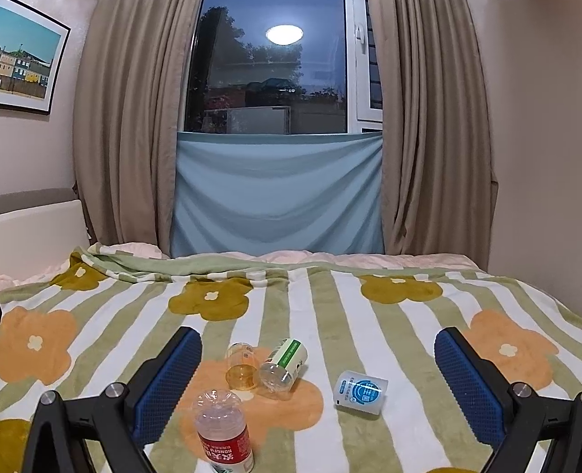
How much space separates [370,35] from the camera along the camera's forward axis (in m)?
1.209

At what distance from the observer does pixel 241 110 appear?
4.691 feet

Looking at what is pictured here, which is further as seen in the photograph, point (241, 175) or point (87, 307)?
point (241, 175)

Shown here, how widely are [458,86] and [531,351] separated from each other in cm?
121.8

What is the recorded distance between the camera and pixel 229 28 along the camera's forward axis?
1322 mm

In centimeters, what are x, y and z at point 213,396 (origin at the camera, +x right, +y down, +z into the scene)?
(-9.5, 18.6, 27.9)

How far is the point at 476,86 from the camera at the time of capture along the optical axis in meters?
1.003

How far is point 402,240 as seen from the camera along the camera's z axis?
52.86 inches

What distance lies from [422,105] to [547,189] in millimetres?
688

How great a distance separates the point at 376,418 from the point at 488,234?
1.320 meters

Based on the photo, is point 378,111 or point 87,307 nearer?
point 87,307

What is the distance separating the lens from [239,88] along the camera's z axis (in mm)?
1406

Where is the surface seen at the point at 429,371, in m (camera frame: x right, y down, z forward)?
(0.249, 0.247, 0.416)

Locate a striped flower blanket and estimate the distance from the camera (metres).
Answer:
(361, 431), 0.319 metres

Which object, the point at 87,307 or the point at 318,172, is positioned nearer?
the point at 87,307

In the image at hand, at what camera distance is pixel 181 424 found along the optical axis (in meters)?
0.342

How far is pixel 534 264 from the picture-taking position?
2.801 ft

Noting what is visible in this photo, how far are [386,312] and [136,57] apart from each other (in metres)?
1.723
